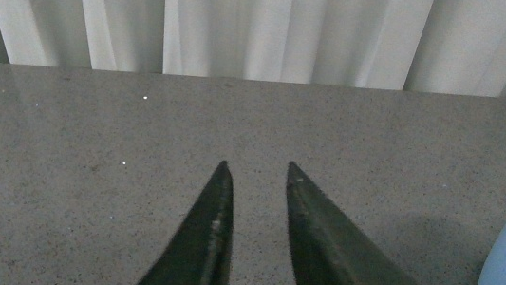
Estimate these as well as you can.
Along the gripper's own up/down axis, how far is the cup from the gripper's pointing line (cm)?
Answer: That's 22.5 cm down, gripper frame.
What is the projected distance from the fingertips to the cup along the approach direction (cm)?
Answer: Still 11.5 cm.
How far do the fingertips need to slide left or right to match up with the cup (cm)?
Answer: About 22.7 cm right.
